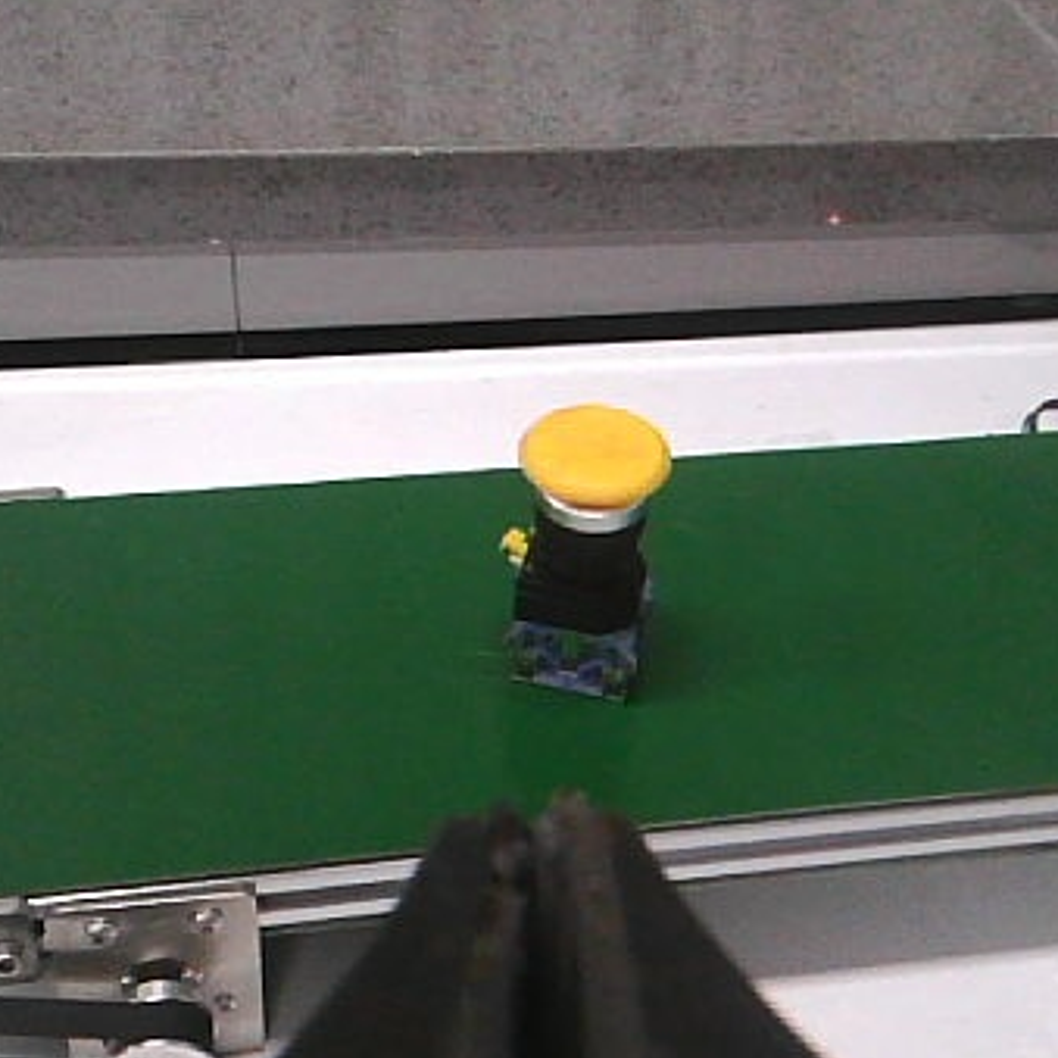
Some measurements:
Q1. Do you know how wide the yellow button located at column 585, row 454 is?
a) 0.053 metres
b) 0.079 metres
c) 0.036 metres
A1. c

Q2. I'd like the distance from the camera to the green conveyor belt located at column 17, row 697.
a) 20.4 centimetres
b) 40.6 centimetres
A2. b

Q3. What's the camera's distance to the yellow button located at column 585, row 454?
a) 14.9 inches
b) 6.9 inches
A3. a

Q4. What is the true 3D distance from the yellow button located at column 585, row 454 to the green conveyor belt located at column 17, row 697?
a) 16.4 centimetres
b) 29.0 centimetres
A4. a

